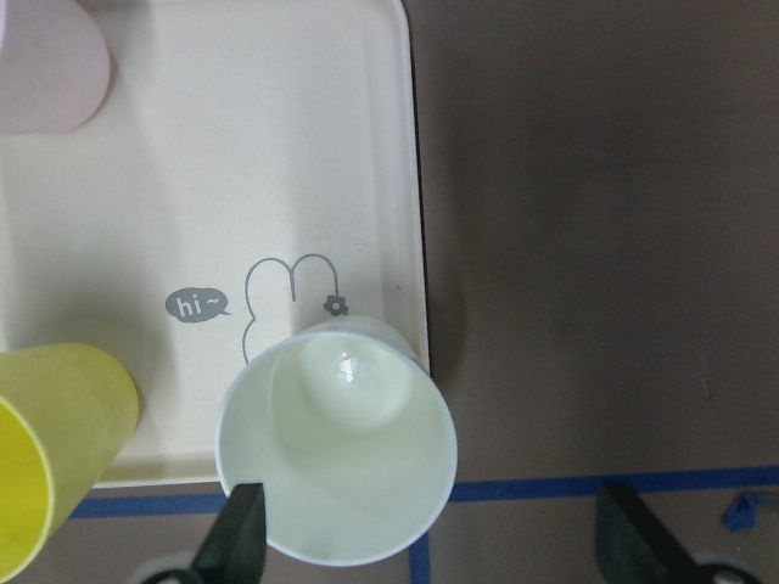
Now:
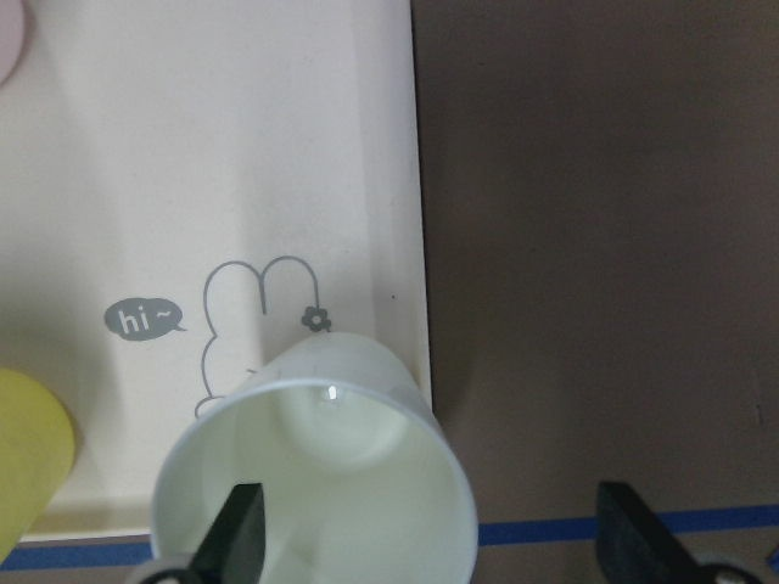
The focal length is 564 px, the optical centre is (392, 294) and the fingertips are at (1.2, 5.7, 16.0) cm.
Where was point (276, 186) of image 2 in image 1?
[305, 198]
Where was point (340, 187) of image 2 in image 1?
[355, 199]
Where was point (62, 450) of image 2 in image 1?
[129, 413]
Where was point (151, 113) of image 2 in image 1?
[206, 139]
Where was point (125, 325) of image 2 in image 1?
[182, 310]
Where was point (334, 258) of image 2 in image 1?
[350, 255]
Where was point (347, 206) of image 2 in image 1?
[361, 213]
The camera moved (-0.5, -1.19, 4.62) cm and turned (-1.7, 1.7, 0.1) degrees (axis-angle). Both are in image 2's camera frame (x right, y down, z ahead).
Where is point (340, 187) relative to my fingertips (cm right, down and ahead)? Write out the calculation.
Match in image 1: (355, 199)
Lens distortion: small
Corrected for the turn = (355, 199) rotated by (1.7, -1.7, -0.1) degrees = (338, 182)
Parallax in y = 182 − 187 = -5 px, too small to triangulate
Depth by eye ≈ 19.9 cm
Right of the camera = (x − centre x) × depth / focal length = (340 − 392) × 19.9 / 564 = -1.8 cm
Down from the camera = (y − centre y) × depth / focal length = (187 − 294) × 19.9 / 564 = -3.8 cm
From the fingertips = (right, down, depth) − fingertips = (-1.8, -3.8, 19.9) − (1.2, 5.7, 16.0) = (-3.0, -9.5, 3.9) cm
If I closed now, would that point be between the fingertips? no
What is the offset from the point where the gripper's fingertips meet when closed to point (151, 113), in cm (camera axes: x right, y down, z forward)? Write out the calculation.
Match in image 1: (206, 139)
Lens distortion: small
Corrected for the turn = (206, 139) rotated by (1.7, -1.7, -0.1) degrees = (185, 119)
Parallax in x = 185 − 151 = 34 px
Pixels from centre = 185 − 392 = -207 px
Depth = (focal length × move right − pixels from centre × move ahead) / parallax = (564 × (-0.5) − (-207) × 4.62) / 34 = (-282 − (-956.34)) / 34 = 674.34 / 34 = 19.8 cm
Right of the camera = (x − centre x) × depth / focal length = (151 − 392) × 19.8 / 564 = -8.5 cm
Down from the camera = (y − centre y) × depth / focal length = (113 − 294) × 19.8 / 564 = -6.4 cm
From the fingertips = (right, down, depth) − fingertips = (-8.5, -6.4, 19.8) − (1.2, 5.7, 16.0) = (-9.7, -12.1, 3.8) cm
If I closed now, would that point be between the fingertips? no
